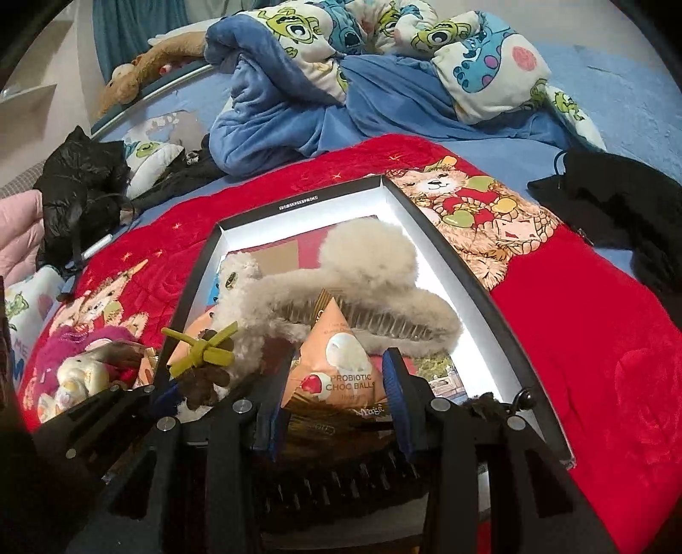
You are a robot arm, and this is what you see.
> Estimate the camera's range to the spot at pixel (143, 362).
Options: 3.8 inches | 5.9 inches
5.9 inches
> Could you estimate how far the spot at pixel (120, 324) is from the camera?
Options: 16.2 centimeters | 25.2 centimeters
25.2 centimeters
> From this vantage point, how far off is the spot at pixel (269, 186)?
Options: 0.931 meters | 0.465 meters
0.465 meters
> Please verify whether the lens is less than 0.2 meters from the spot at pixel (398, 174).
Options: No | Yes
No
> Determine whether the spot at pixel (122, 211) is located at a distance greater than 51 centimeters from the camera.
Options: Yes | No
Yes
